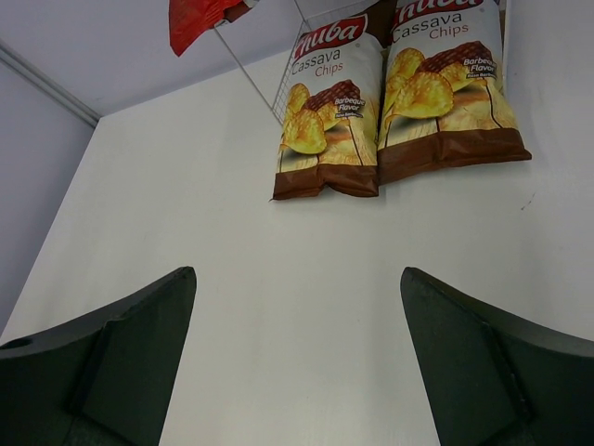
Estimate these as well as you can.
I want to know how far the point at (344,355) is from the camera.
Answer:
40.3 cm
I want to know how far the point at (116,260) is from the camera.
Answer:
66.1 cm
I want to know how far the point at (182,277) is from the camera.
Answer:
13.5 cm
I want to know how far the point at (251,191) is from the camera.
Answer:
58.3 cm
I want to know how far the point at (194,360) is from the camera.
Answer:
49.0 cm
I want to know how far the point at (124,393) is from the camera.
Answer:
9.1 cm
